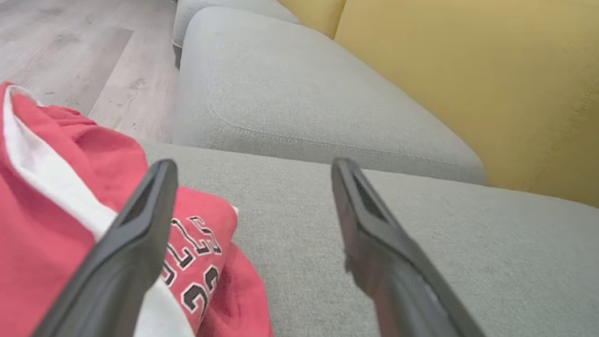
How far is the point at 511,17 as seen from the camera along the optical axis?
850 mm

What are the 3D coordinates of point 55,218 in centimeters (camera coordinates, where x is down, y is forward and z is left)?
(2.2, 16.2, 10.7)

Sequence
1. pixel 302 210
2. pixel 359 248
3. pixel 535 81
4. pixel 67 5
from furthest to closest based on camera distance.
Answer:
pixel 67 5
pixel 535 81
pixel 302 210
pixel 359 248

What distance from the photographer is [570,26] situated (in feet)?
2.423

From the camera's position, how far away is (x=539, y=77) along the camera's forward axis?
76.7 centimetres

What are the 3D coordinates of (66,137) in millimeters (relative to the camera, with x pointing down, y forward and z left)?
(-16, 199, 126)

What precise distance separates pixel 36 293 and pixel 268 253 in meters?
0.170

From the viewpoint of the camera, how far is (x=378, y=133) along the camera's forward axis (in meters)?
0.711

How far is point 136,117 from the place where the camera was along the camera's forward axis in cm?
121.6

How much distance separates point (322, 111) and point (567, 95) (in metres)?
0.425

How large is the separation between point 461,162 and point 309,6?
4.618 feet

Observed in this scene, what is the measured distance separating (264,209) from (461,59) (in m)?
0.787

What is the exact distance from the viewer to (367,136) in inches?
27.27

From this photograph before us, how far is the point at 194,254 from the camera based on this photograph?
190 millimetres

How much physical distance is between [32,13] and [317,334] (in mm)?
2306

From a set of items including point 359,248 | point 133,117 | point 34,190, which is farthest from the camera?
point 133,117

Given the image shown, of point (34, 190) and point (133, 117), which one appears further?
point (133, 117)

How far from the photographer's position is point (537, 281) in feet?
1.237

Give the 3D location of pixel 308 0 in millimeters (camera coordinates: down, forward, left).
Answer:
(-843, 1938, -46)

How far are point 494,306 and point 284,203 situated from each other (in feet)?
0.595

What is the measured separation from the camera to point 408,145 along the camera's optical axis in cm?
71.7

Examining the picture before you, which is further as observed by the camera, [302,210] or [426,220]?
[426,220]

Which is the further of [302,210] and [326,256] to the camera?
[302,210]
